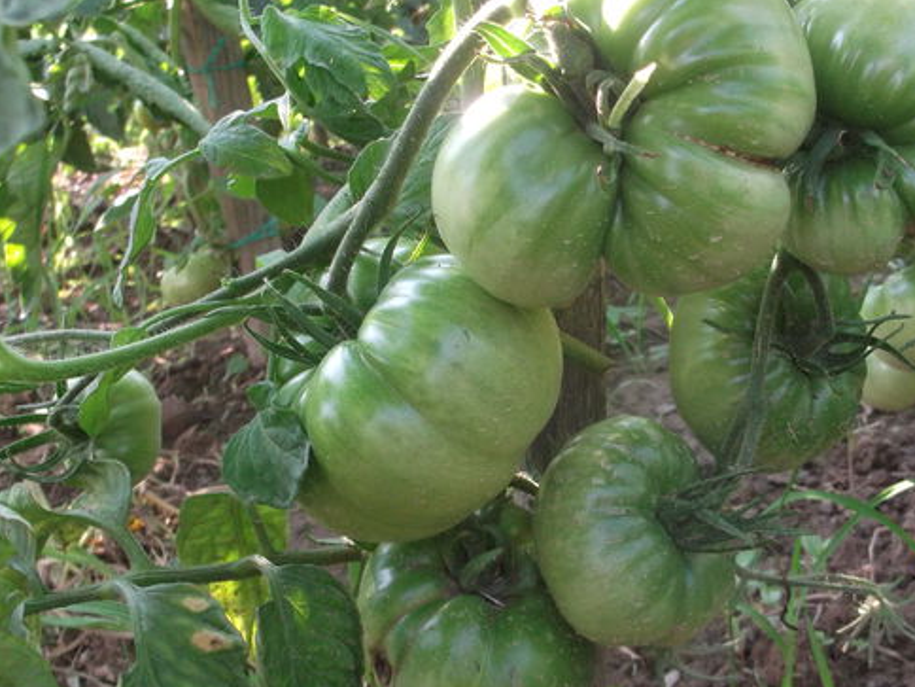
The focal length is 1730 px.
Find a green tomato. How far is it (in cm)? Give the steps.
Position in the image: (664, 140)
Opposite edges: (483, 284), (785, 0)
Span in pixels = √((785 − 483)² + (284 − 0)²) = 415 px
Actual span ≈ 10.1 cm
Distance from the camera = focal length × actual span ÷ span in pixels = 1730 × 10.1 ÷ 415 = 42.1 cm
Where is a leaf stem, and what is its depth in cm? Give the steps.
Position in the image: (189, 576)
Opposite edges: (23, 606), (360, 549)
Span in pixels = √((360 − 23)² + (606 − 549)²) = 342 px
Actual span ≈ 10.2 cm
Distance from the camera = focal length × actual span ÷ span in pixels = 1730 × 10.2 ÷ 342 = 51.6 cm
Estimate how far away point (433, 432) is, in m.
0.45
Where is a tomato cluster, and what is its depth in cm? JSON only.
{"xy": [662, 224], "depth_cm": 42.3}
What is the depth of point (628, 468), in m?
0.50
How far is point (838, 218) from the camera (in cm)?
45.9
